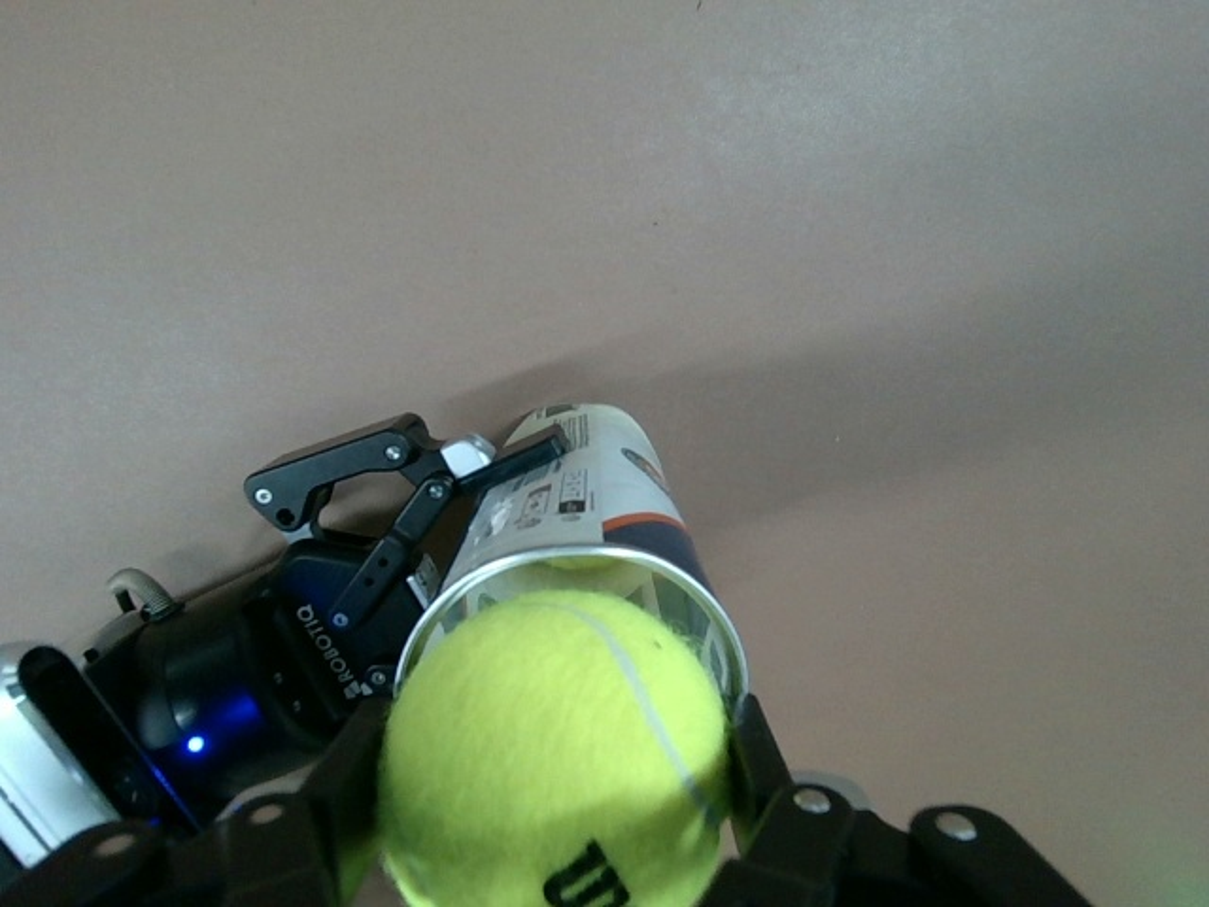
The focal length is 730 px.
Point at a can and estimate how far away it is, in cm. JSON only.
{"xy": [590, 520], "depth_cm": 17.0}
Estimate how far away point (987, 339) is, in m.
0.342
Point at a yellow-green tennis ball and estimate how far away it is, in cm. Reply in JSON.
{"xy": [556, 747], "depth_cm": 11.6}
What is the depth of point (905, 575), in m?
0.369
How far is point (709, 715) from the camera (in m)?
0.129
